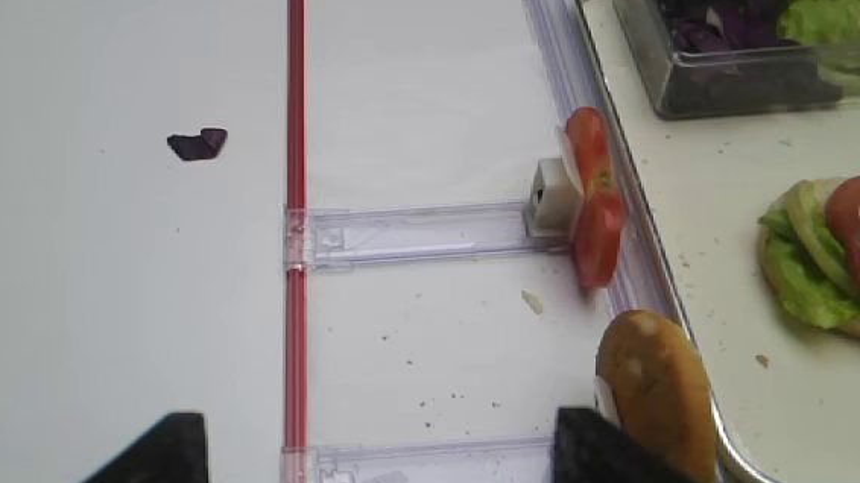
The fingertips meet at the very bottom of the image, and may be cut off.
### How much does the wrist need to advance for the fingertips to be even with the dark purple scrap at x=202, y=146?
Approx. 34.9 cm

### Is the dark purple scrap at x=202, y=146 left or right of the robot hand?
Left

